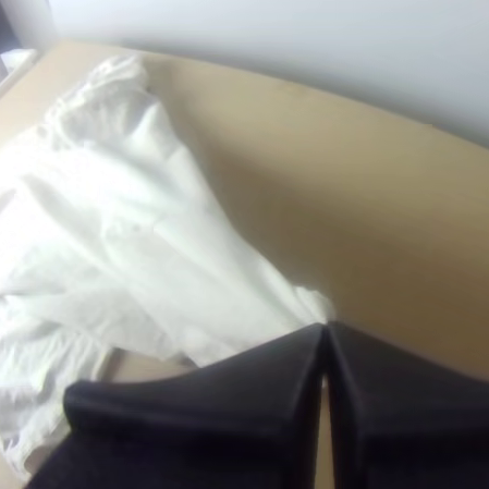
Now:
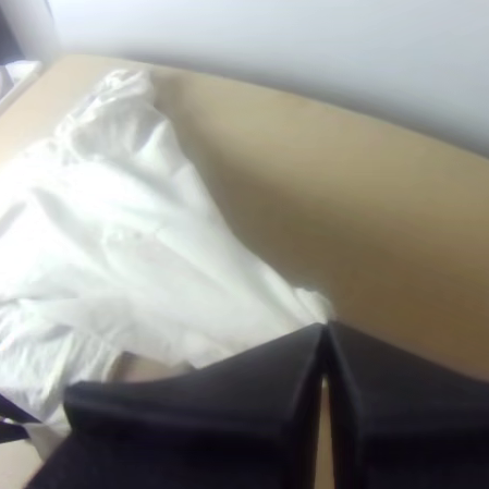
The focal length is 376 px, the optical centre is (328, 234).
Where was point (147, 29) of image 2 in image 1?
[143, 16]
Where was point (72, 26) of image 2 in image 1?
[68, 14]
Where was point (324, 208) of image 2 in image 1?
[323, 201]
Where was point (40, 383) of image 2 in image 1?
[27, 382]
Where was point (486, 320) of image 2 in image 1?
out of view
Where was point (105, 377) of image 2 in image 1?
[94, 375]
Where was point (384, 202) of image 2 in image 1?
[387, 195]
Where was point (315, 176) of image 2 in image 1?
[314, 168]
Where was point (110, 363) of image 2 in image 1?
[100, 360]
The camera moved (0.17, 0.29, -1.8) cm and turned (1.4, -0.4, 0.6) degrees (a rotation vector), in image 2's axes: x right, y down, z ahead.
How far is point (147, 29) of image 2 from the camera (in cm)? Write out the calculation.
Match in image 1: (143, 16)
Lens distortion: too large to triangulate
Depth ~ 59.8 cm
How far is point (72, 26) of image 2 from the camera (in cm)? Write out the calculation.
Match in image 1: (68, 14)
Lens distortion: too large to triangulate
Depth ~ 71.2 cm
